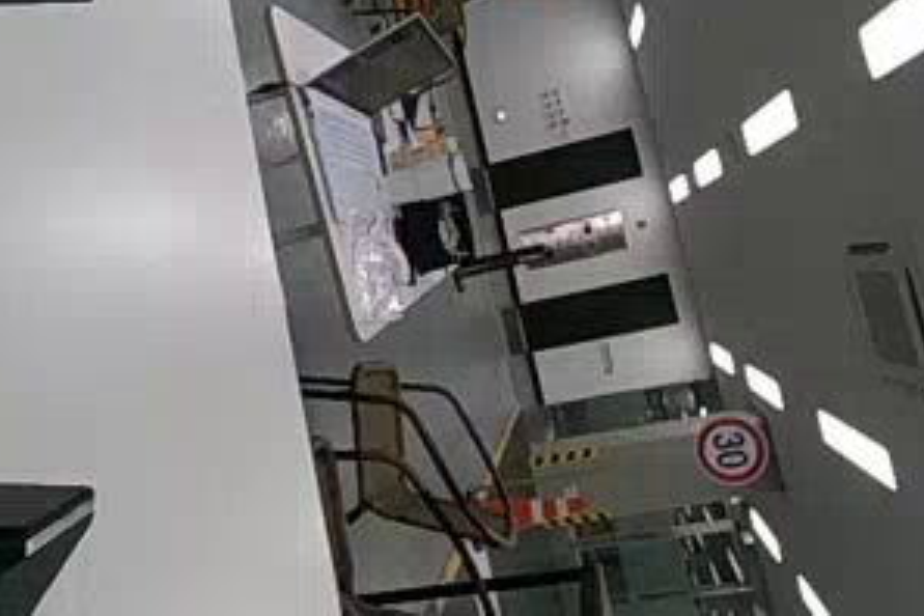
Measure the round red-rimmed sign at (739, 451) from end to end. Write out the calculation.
Physical span: about 42.5 cm
Edges: (698, 451), (766, 451)
Span in the image = 766 - 698 = 68 px
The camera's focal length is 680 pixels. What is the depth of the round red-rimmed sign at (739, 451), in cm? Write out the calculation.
Depth = focal length * physical span / span in the image = 680 * 42.5 / 68 = 425.0 cm
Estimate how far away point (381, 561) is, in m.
3.13
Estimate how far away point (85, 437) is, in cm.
37.7
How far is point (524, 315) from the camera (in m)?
9.99
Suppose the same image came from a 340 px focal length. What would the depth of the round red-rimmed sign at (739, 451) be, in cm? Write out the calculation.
Depth = focal length * physical span / span in the image = 340 * 42.5 / 68 = 212.5 cm
